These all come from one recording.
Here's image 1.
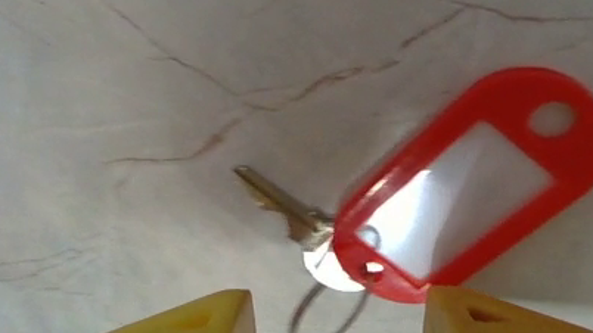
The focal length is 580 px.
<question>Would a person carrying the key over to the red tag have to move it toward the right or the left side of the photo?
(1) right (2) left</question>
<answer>1</answer>
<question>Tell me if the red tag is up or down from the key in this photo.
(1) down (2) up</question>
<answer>2</answer>
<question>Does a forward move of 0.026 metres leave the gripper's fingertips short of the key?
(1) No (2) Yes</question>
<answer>1</answer>
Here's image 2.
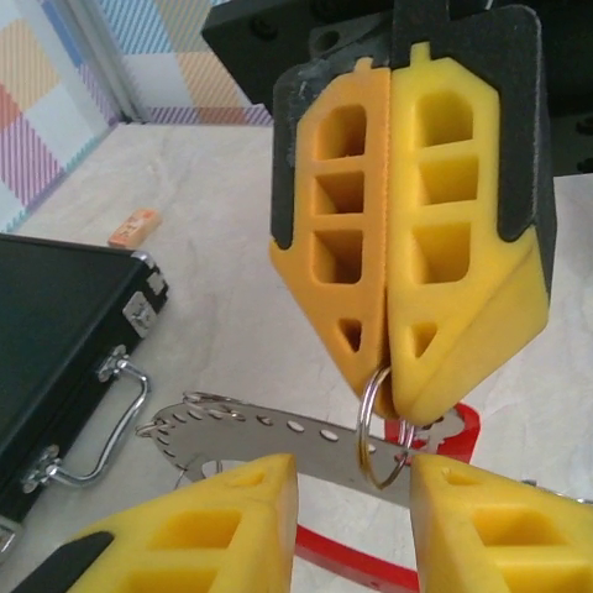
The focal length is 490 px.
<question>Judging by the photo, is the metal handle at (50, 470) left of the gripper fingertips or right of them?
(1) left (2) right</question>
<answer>1</answer>
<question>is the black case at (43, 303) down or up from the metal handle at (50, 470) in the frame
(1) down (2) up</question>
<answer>2</answer>
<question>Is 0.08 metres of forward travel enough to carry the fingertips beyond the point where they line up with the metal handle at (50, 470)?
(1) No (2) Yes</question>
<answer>1</answer>
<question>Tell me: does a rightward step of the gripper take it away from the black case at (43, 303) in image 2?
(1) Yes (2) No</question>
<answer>1</answer>
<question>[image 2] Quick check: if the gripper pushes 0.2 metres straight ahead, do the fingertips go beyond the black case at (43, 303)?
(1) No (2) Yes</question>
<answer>1</answer>
